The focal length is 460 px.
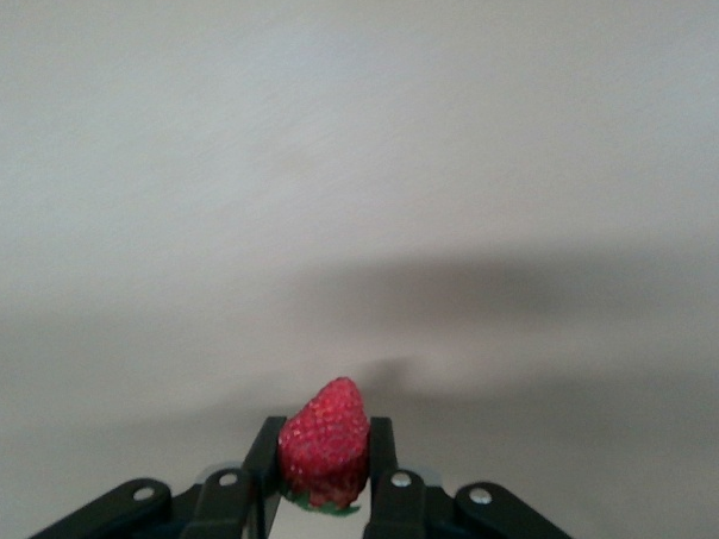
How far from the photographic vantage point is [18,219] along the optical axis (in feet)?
0.649

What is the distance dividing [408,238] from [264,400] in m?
0.093

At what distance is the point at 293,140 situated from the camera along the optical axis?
0.606ft

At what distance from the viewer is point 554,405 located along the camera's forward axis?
187 millimetres

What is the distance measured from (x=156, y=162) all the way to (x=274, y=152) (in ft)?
0.164

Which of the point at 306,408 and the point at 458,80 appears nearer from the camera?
the point at 306,408

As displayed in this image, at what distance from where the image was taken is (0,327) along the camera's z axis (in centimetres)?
20.5

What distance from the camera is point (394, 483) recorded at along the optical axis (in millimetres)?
114

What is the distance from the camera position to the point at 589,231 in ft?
0.586

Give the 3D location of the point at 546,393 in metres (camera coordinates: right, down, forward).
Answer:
(0.077, 0.051, 0.187)

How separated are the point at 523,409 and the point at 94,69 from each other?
0.736ft

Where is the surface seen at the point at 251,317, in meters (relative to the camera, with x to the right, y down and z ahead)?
(-0.046, 0.020, 0.195)

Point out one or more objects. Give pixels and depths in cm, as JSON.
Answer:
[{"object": "green leafy cap", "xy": [330, 508], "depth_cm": 13.3}]

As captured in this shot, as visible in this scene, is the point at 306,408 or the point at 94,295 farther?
the point at 94,295

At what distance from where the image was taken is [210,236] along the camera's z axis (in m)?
0.192

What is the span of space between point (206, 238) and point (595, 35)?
0.170m

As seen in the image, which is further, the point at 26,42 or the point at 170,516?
the point at 26,42

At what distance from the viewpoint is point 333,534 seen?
0.201 meters
